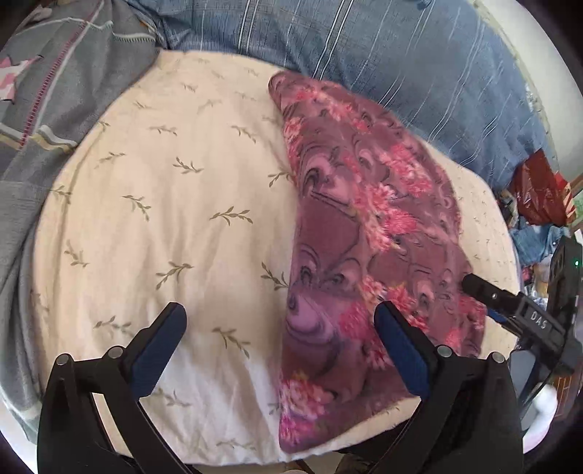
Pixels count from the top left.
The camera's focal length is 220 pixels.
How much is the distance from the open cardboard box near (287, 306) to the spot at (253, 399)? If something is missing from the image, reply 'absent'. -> absent
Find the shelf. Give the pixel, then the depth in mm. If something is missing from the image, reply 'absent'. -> absent
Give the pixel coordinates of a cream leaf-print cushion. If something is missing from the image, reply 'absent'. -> (175, 218)
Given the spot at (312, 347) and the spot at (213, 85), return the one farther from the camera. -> The spot at (213, 85).
